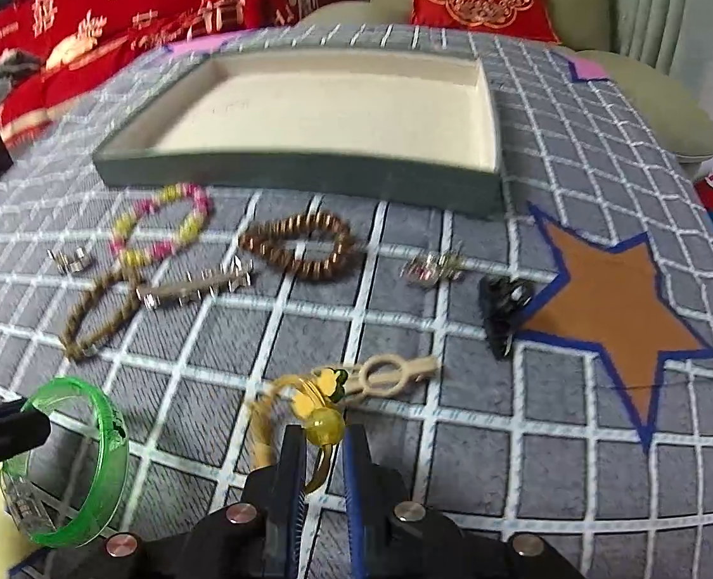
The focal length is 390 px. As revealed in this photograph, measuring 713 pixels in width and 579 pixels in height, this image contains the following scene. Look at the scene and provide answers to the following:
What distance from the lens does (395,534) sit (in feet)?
0.22

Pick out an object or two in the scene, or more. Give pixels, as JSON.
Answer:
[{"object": "yellow cord bracelet", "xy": [315, 428]}]

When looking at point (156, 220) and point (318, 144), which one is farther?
point (318, 144)

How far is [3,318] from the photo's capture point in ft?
0.65

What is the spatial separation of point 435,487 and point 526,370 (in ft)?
0.23

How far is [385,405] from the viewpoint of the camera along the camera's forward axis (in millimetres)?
160

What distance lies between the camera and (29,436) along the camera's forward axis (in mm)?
114

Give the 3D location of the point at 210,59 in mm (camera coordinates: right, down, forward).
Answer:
(-156, -268, 365)

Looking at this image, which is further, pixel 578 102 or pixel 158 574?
pixel 578 102

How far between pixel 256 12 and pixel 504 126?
820mm

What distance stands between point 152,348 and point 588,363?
223 millimetres

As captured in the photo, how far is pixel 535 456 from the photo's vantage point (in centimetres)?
14.3

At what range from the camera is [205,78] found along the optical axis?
36.6 cm

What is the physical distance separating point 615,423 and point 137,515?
0.23 m

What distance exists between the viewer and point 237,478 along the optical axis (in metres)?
0.14

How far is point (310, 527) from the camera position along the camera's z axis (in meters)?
0.13

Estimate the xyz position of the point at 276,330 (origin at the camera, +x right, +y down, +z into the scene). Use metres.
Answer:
(-0.039, 0.019, 0.184)

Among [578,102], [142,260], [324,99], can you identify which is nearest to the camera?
[142,260]
